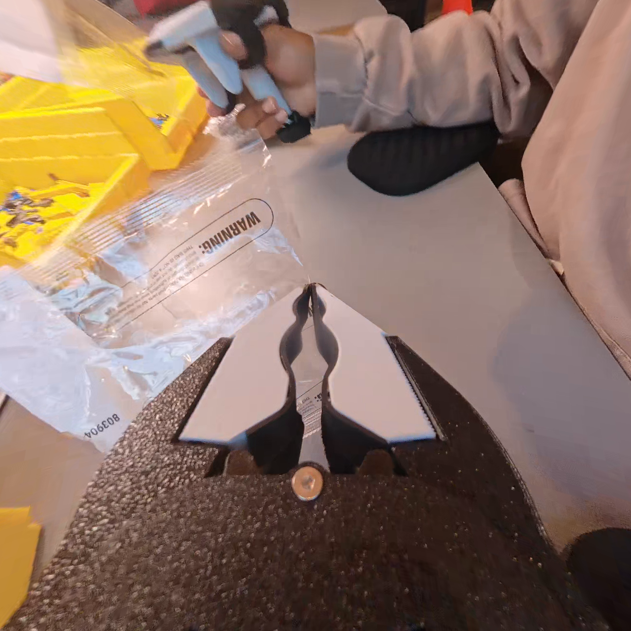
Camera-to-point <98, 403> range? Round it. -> 7 inches
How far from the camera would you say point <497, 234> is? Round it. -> 11 inches
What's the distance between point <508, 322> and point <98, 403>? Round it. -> 12 inches
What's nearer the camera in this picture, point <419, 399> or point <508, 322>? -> Point <419, 399>
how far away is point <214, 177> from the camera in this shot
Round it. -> 5 inches
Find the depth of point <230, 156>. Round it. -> 5 inches
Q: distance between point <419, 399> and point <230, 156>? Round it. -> 5 inches
